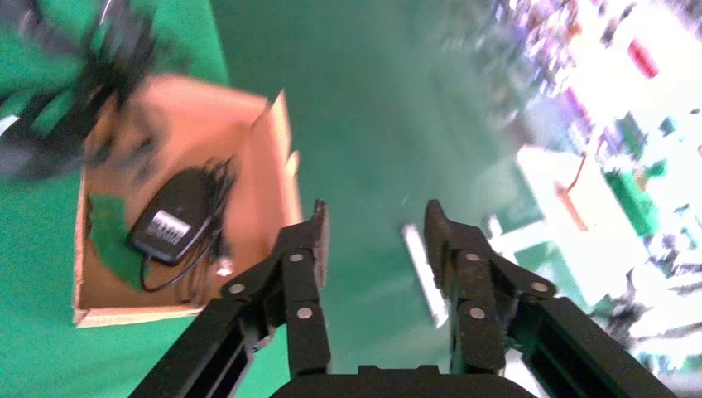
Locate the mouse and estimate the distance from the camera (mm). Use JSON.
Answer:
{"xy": [169, 219], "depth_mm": 361}

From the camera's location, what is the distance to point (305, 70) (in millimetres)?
1715

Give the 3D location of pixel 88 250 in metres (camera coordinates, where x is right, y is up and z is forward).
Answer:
(-0.232, -0.042, 0.313)

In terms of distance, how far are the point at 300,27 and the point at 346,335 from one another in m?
1.494

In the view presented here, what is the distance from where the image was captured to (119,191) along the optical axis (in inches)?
13.70

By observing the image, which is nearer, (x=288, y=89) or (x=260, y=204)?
(x=260, y=204)

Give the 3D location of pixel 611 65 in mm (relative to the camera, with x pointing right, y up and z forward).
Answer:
(3725, 1979, 5162)

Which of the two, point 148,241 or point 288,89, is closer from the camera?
point 148,241

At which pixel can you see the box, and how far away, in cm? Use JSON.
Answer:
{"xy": [273, 157], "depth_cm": 43.8}

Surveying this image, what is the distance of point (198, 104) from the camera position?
16.86 inches

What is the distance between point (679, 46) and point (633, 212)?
3.029 metres

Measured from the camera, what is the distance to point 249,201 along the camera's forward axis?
17.14 inches

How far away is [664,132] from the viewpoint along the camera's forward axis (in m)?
4.842

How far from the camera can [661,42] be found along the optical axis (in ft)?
16.025

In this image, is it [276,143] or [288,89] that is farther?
[288,89]

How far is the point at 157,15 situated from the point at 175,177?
24.0 centimetres

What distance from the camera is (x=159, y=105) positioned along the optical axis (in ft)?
1.346

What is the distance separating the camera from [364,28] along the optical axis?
2256 millimetres

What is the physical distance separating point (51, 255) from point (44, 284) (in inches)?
0.94
